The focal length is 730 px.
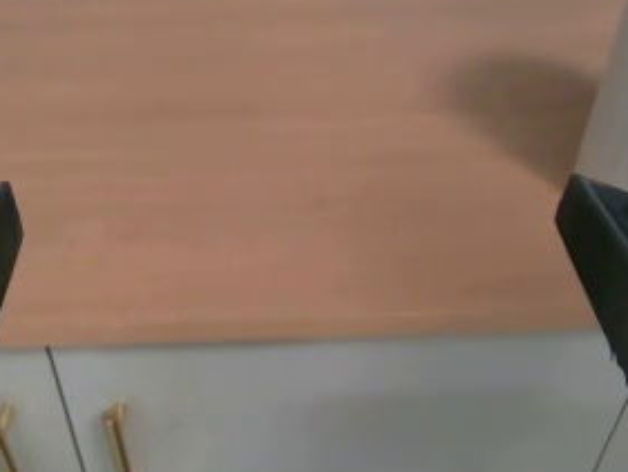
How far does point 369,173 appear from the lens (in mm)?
568

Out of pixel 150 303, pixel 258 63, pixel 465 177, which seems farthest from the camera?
pixel 258 63

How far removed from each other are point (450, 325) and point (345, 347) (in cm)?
6.7

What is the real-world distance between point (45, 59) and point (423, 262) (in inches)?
17.92

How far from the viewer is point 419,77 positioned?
27.47 inches

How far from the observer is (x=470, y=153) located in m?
0.595

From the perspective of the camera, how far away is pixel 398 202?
0.540 metres

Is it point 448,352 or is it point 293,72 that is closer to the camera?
point 448,352

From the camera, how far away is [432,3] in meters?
0.849

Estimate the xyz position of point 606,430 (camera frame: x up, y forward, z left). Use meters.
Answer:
(-0.148, 0.580, -0.221)

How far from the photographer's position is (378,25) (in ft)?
2.603

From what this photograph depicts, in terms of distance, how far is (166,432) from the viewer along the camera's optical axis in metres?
0.519

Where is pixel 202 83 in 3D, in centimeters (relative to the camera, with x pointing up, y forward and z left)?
(14.2, 67.6, 10.6)

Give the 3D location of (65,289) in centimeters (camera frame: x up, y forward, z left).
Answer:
(-3.4, 45.4, 15.9)

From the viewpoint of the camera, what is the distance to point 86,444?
20.40 inches

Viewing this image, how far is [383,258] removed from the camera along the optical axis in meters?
0.489

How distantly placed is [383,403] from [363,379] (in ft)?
0.113

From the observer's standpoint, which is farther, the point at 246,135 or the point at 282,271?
the point at 246,135

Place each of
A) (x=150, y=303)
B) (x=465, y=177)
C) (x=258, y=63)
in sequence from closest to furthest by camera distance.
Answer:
(x=150, y=303) → (x=465, y=177) → (x=258, y=63)

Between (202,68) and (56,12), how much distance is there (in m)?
0.232

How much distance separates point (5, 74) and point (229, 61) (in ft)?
0.720

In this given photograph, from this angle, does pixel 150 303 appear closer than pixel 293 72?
Yes

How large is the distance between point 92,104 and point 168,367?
293 millimetres
